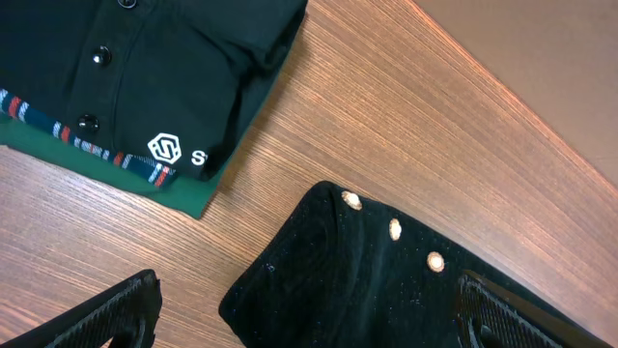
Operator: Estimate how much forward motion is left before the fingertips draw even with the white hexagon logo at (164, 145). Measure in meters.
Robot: Approx. 0.132 meters.
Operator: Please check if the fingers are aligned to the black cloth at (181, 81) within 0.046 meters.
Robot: No.
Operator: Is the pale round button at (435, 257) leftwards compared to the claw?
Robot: No.
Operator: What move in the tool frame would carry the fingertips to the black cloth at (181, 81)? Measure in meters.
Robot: Left by 0.089 meters, up by 0.035 meters and forward by 0.153 meters.
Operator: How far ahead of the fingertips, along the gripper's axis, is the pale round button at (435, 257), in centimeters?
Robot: Approx. 21.9 centimeters.
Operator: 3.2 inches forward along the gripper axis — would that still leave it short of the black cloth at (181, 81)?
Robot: Yes.
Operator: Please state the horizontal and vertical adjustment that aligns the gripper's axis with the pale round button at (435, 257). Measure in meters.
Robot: Right by 0.149 meters and down by 0.179 meters.
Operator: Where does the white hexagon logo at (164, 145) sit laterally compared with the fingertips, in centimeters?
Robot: Left by 10.0 centimeters.
